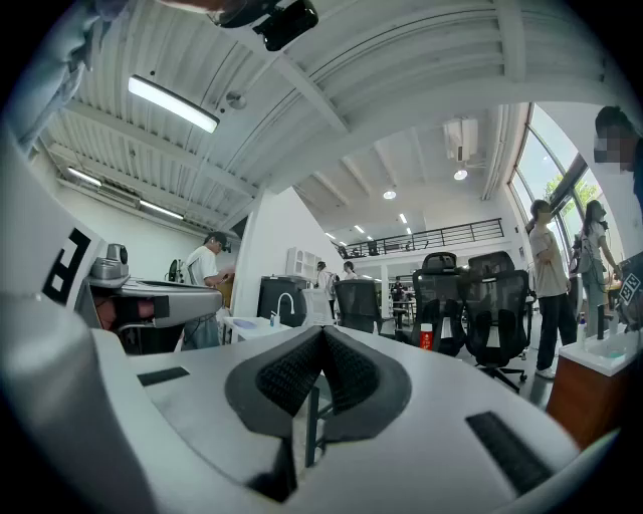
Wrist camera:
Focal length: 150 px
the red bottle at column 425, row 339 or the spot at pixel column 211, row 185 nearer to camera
The red bottle at column 425, row 339, I think.
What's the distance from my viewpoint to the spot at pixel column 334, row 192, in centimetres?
628.0 centimetres from the camera.
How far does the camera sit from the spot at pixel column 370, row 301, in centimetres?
Close to 124.4 centimetres.
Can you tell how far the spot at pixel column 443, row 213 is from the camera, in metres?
4.596 metres.
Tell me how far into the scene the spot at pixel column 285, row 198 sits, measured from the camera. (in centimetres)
About 364.2 centimetres from the camera.
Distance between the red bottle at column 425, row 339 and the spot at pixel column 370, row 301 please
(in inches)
My estimate is 24.5 inches.
